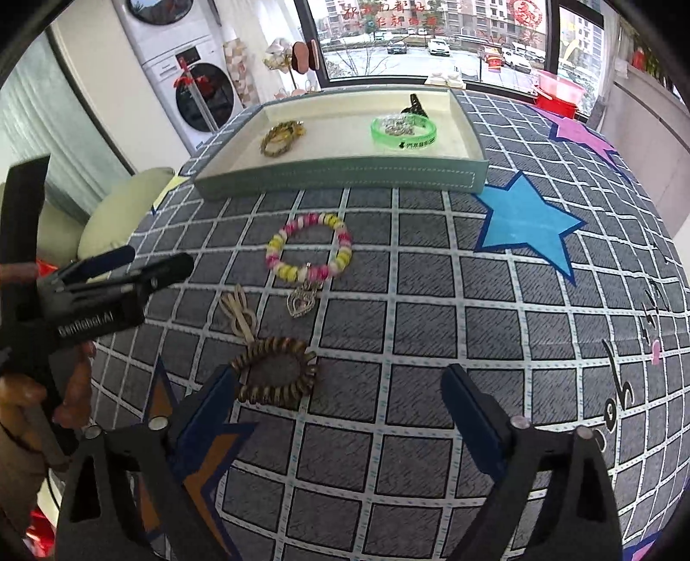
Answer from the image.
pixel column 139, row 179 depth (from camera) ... 51.8 cm
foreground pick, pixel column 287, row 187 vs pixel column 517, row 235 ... Pixel column 517, row 235
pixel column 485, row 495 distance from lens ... 9.3 cm
